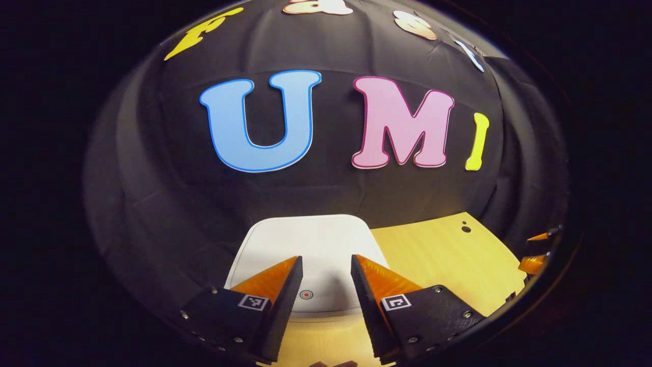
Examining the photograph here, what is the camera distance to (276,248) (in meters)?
0.22

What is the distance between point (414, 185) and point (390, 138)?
8.98 inches

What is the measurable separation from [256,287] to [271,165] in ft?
1.29

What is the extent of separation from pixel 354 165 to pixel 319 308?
0.41m

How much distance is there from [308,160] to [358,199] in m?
0.23

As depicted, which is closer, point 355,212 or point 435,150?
point 435,150

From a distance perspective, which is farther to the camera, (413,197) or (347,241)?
(413,197)

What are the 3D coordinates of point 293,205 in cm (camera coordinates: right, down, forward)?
(-10.7, 7.0, 52.8)

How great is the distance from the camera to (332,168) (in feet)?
1.53

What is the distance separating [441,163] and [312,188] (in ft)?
1.54

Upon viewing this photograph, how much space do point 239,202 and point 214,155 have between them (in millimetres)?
199

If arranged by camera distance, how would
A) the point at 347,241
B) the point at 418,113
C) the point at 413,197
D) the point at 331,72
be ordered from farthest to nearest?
the point at 413,197 > the point at 418,113 > the point at 331,72 > the point at 347,241

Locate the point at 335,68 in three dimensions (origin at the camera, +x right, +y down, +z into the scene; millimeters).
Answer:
(27, -349, 316)

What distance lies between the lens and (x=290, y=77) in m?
0.32

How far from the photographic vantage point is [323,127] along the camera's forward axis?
1.315 feet

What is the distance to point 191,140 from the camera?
1.153 feet

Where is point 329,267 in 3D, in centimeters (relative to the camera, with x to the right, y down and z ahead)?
(0.5, 11.7, 18.7)

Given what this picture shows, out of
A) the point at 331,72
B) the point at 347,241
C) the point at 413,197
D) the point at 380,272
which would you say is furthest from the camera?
the point at 413,197

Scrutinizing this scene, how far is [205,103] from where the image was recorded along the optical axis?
0.30 m

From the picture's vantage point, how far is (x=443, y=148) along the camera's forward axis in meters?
0.44

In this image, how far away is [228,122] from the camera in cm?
34.6

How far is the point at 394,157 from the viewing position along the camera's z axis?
0.46 meters
